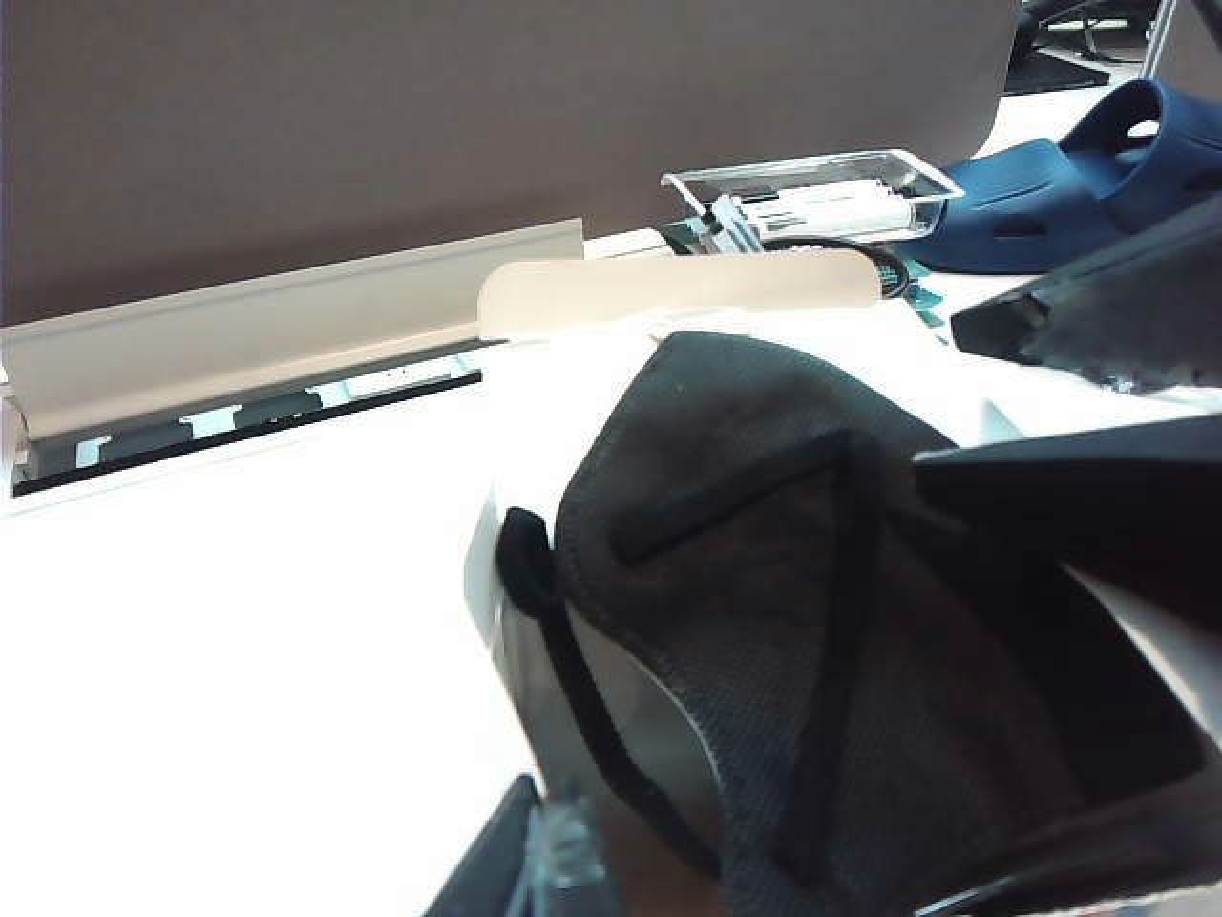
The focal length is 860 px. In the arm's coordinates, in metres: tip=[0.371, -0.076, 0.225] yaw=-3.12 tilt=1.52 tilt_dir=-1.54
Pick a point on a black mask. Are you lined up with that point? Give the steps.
Black mask: at (821, 612)
Where the gripper would land, going straight down: below the picture
Offset right in the picture ≈ 0.040 m
Offset up in the picture ≈ 0.053 m
Picture right, in the arm's axes = (cos(yaw), sin(yaw)) = (cos(-3.12), sin(-3.12)) = (-1.000, -0.022)
Picture up, in the arm's axes = (-sin(yaw), cos(yaw)) = (0.022, -1.000)
Move = offset right × picture right + offset up × picture up = 0.040 × (-1.000, -0.022) + 0.053 × (0.022, -1.000) = (-0.039, -0.054) m
Target = tip + move = (0.371, -0.076) + (-0.039, -0.054) = (0.332, -0.130) m
Distance to move = √((-0.039)² + (-0.054)²) = 0.067 m
Lined up (within 0.02 m)? 0.067 ≥ 0.02, so no
